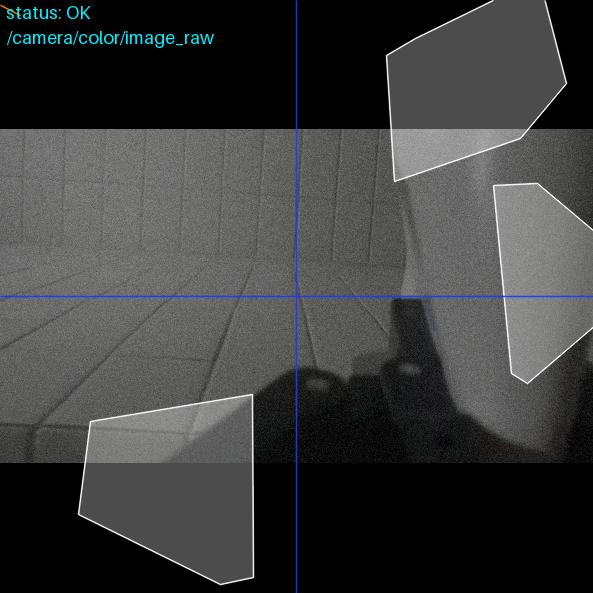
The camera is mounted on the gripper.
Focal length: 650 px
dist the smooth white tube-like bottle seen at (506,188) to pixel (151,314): 537 millimeters.
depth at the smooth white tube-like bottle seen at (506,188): 103 millimeters.
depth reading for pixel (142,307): 639 millimeters.
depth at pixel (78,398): 364 millimeters.
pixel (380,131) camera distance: 1166 millimeters.
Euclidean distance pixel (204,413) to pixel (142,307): 309 millimeters.
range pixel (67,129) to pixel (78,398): 899 millimeters.
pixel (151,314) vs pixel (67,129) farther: Pixel (67,129).
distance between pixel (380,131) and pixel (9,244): 680 millimeters.
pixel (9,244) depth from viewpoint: 1146 millimeters.
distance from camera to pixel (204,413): 352 millimeters.
